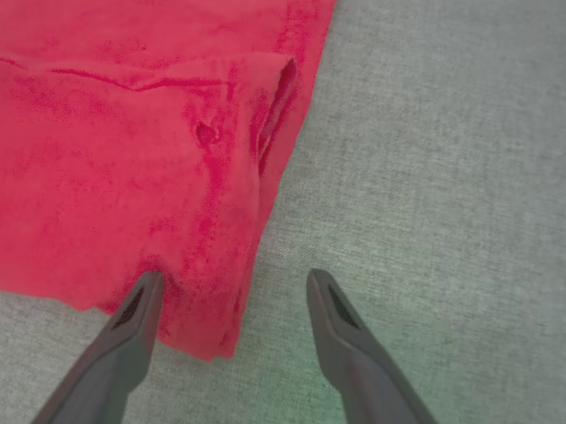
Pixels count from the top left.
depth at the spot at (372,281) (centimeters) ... 12.9
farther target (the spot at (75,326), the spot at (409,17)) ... spot at (409,17)
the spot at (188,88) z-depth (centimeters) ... 12.6
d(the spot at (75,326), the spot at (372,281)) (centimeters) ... 10.5
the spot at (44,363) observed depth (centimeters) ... 10.9
